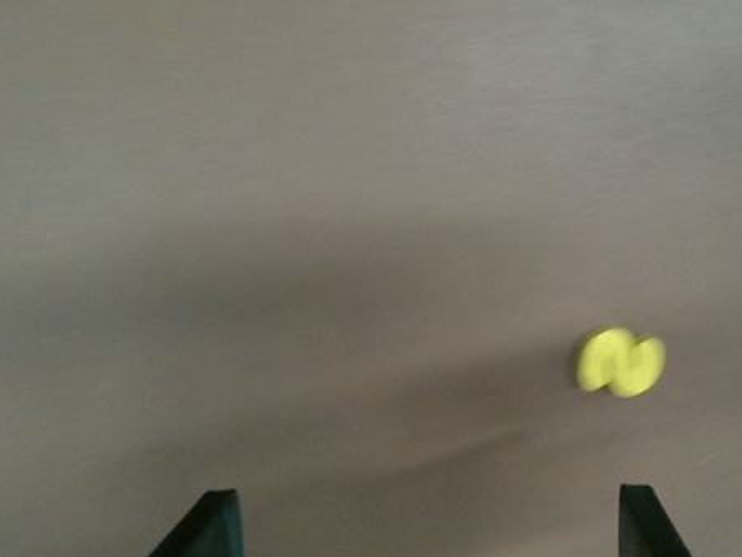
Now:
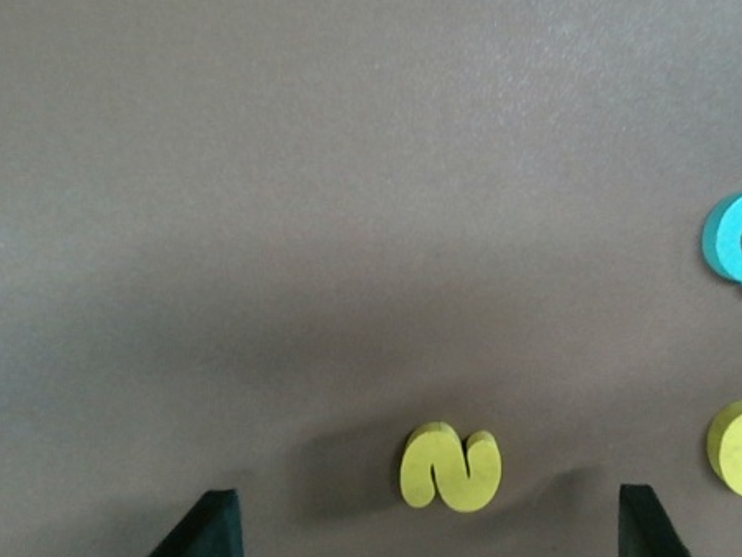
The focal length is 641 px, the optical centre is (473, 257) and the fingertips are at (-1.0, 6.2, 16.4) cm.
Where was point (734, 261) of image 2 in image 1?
out of view
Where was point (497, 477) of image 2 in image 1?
[657, 369]
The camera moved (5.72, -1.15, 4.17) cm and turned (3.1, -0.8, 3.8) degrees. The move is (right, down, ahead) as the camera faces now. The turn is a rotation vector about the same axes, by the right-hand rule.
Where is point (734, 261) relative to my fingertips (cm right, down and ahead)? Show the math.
Match in image 1: out of view, so can't triangulate
Estimated depth ≈ 15.9 cm
Right of the camera = (x - centre x) · depth / focal length = (734 - 473) · 15.9 / 641 = 6.5 cm
Down from the camera = (y - centre y) · depth / focal length = (261 - 257) · 15.9 / 641 = 0.1 cm
From the fingertips = (right, down, depth) - fingertips = (6.5, 0.1, 15.9) - (-1.0, 6.2, 16.4) = (7.5, -6.1, -0.5) cm
Between the fingers? no
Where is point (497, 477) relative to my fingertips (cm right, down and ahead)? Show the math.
Match in image 1: (657, 369)
Lens distortion: small
Corrected for the turn = (657, 369) rotated by (-3.1, 0.8, -3.8) degrees = (677, 393)
Disparity in x = 677 - 497 = 180 px
Pixels from centre = 677 - 473 = 204 px
Depth = (focal length · move right - pixels from centre · move ahead) / disparity = (641 · 5.72 - 204 · 4.17) / 180 = (3666.52 - 850.68) / 180 = 2815.84 / 180 = 15.6 cm
Right of the camera = (x - centre x) · depth / focal length = (497 - 473) · 15.6 / 641 = 0.6 cm
Down from the camera = (y - centre y) · depth / focal length = (477 - 257) · 15.6 / 641 = 5.4 cm
From the fingertips = (right, down, depth) - fingertips = (0.6, 5.4, 15.6) - (-1.0, 6.2, 16.4) = (1.6, -0.8, -0.8) cm
Between the fingers? yes
